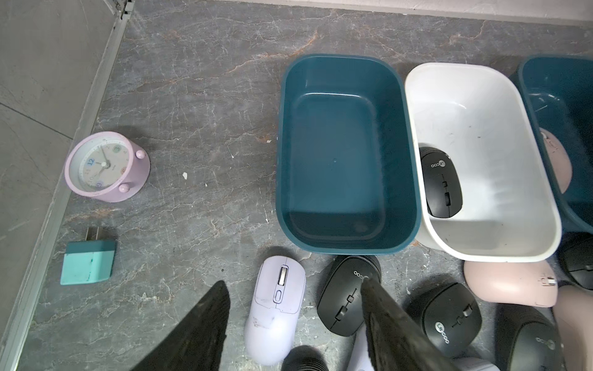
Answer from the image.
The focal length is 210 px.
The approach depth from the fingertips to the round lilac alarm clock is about 188 millimetres.
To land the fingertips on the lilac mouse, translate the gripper 22 millimetres left, 134 millimetres down and 80 millimetres forward.
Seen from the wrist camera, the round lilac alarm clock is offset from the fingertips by 252 millimetres left.
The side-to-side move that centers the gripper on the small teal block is 242 millimetres left.
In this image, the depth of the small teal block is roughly 241 millimetres.
